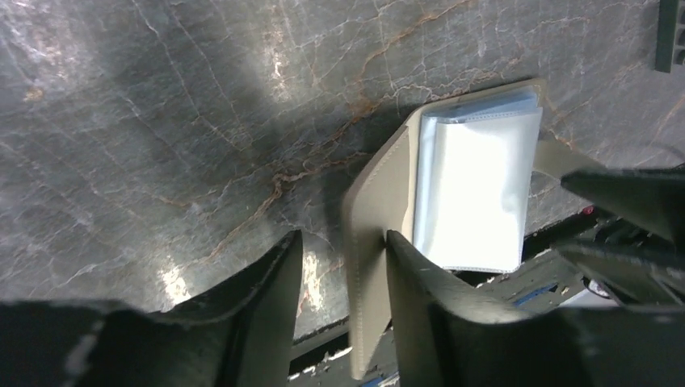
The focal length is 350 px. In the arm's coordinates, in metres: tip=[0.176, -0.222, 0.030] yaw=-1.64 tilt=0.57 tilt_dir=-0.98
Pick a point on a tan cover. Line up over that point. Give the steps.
Tan cover: at (379, 197)
Going straight down, the gripper lands at: (343, 238)
Gap right in the image ≈ 0.015 m
Gap up in the image ≈ 0.019 m
Image right, in the arm's axes = (cos(yaw), sin(yaw)) = (cos(-1.64), sin(-1.64)) = (-0.069, -0.998)
Image up, in the arm's axes = (-sin(yaw), cos(yaw)) = (0.998, -0.069)
Move = gap right × image right + gap up × image up = 0.015 × (-0.069, -0.998) + 0.019 × (0.998, -0.069) = (0.018, -0.016) m
New position = tip + move = (0.176, -0.222) + (0.018, -0.016) = (0.194, -0.238) m
Distance to move = √(0.018² + (-0.016)²) = 0.024 m
Lined up before the move (within 0.02 m)? 0.024 ≥ 0.02, so no
